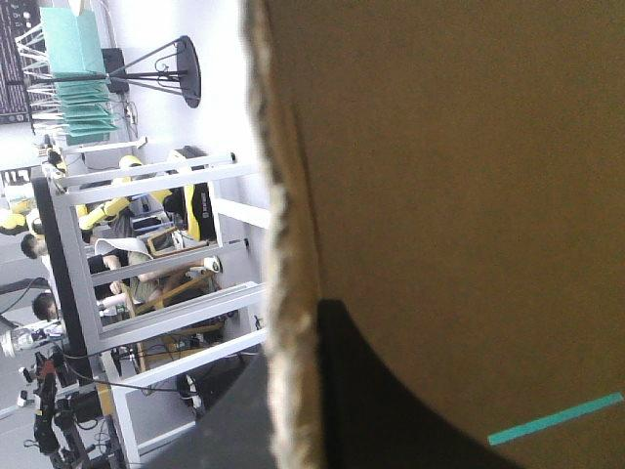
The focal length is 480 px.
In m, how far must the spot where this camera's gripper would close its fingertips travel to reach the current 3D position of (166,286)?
2.145

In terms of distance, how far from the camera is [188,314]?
58.95 inches

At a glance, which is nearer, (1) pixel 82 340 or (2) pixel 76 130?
(1) pixel 82 340

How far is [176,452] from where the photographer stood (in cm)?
6.2

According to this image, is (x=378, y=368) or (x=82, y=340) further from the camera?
(x=82, y=340)

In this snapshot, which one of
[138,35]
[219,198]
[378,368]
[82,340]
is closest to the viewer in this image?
[378,368]

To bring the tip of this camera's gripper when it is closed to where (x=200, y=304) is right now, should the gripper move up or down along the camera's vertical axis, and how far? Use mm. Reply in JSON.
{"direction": "down", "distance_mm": 270}

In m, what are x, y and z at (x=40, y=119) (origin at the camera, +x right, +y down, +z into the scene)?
(-1.209, -0.410, 2.203)

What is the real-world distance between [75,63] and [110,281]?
93.6 centimetres

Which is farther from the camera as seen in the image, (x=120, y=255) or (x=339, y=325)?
(x=120, y=255)

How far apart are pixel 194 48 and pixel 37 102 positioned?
28.11 inches

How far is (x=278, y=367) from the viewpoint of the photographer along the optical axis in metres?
0.085

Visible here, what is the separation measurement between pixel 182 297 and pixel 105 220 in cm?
47.7

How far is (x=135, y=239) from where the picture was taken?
2194mm

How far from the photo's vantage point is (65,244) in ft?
4.401

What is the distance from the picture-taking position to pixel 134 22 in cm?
276.1

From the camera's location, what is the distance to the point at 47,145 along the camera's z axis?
7.572 feet

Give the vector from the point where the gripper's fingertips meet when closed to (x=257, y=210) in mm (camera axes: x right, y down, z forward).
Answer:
(-187, -31, 1632)

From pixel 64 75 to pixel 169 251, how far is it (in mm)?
883

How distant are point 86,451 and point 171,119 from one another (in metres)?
1.542

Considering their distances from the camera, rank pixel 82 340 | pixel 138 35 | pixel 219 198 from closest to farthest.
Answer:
1. pixel 82 340
2. pixel 219 198
3. pixel 138 35

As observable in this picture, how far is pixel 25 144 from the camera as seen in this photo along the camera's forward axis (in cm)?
230.1

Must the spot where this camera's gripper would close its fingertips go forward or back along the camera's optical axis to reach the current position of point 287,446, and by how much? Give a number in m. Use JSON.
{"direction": "back", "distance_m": 0.057}

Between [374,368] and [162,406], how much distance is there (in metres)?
2.080

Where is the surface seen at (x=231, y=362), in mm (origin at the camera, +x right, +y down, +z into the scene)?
(-284, 568, 1803)

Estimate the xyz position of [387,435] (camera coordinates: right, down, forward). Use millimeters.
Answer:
(10, 30, 65)

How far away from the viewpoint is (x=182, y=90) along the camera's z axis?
2.262 metres
